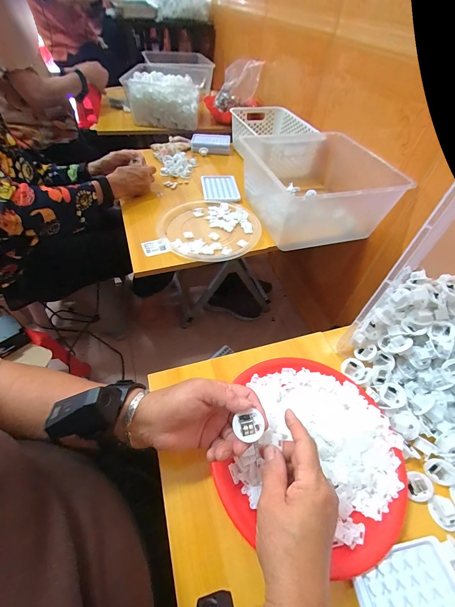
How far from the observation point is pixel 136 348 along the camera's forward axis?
3.392 ft

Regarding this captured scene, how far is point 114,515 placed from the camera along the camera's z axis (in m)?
0.265

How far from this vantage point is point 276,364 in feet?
1.319

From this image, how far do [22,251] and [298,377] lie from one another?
657 mm

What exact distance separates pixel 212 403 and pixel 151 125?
46.98 inches

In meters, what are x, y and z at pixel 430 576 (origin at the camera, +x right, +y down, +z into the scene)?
(0.201, 0.270, 0.266)

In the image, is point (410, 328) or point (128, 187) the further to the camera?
point (128, 187)

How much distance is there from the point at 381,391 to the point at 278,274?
89.6cm

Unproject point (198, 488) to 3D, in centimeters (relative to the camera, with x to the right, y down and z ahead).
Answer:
(-3.5, 21.9, 31.7)

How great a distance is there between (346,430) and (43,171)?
92.8 centimetres

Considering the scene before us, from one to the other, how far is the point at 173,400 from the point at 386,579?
0.900 ft

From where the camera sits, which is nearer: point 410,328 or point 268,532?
point 268,532

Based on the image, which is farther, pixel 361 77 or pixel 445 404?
pixel 361 77

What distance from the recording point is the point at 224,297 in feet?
3.463

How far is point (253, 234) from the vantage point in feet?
2.083

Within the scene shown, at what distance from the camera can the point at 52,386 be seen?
0.297m

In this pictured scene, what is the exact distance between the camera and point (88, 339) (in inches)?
37.27

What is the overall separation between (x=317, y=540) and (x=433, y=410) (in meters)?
0.260

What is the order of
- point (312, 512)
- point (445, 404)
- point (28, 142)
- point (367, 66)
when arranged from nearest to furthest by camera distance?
point (312, 512)
point (445, 404)
point (367, 66)
point (28, 142)

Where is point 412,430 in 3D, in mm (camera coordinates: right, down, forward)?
(241, 165, 350)

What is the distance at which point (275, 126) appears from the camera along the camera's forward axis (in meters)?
1.008

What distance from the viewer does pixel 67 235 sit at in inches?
24.91

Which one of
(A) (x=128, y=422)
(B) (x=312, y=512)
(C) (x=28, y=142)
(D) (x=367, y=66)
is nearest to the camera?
(B) (x=312, y=512)
